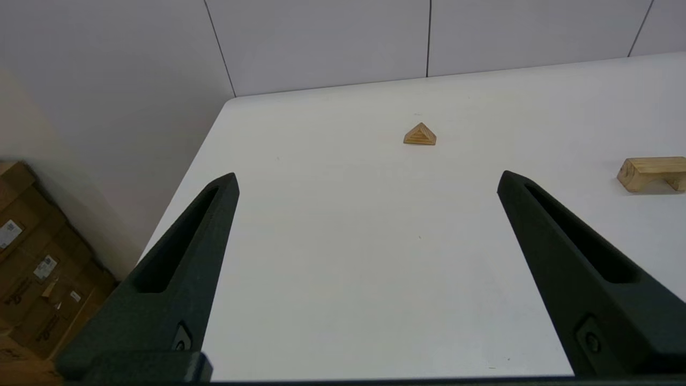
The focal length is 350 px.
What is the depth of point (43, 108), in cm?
73.4
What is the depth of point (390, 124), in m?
0.579
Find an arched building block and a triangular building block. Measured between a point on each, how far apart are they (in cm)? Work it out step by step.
Arched building block: at (651, 172), depth ≈ 38.3 cm
Triangular building block: at (420, 134), depth ≈ 51.8 cm
Gap in the image plane ≈ 24.0 cm
Depth gap = 51.8 − 38.3 = 13.5 cm
Straight-line distance = √(gap in the image plane² + depth gap²) = √(24.0² + 13.5²) = 27.5 cm
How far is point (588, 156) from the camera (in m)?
0.464
